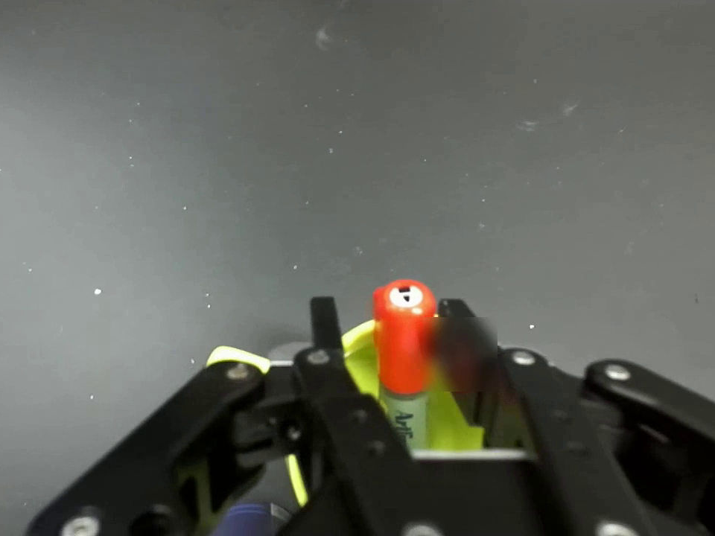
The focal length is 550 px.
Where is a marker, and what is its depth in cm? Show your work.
Position in the image: (403, 300)
Endpoints: (378, 364), (430, 364)
Apparent size = 430 - 378 = 52 px
Real size ≈ 1.6 cm
Distance from the camera = focal length · real size / apparent size = 550 · 1.6 / 52 = 16.9 cm
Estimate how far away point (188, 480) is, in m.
0.094
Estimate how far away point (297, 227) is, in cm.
29.0
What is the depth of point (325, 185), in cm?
29.7
